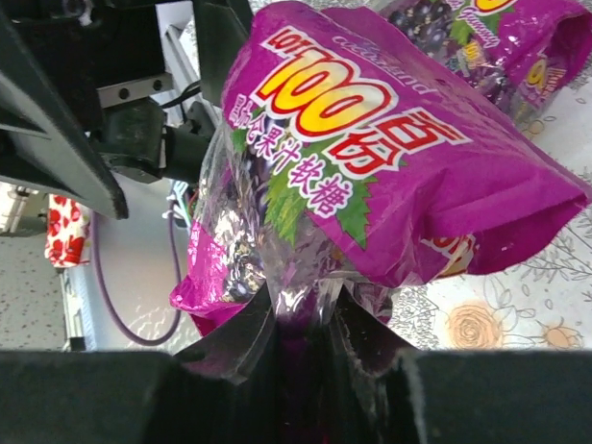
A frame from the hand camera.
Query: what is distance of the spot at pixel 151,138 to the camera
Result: 16 in
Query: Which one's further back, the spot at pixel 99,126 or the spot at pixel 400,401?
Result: the spot at pixel 99,126
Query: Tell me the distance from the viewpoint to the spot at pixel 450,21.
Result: 10 in
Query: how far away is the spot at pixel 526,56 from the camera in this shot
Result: 9 in
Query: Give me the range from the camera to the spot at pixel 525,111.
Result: 10 in
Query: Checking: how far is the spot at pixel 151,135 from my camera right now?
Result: 16 in
